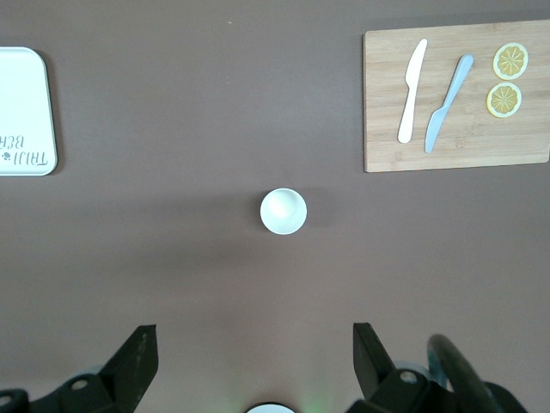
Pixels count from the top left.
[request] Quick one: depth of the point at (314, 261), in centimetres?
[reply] 64.9cm
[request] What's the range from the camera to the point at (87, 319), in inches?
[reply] 26.5in
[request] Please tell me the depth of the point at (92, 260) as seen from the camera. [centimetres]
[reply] 64.9cm
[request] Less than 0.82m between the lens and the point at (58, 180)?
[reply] yes
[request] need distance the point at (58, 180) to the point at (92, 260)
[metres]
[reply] 0.165m
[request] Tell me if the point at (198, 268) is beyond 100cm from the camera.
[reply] no
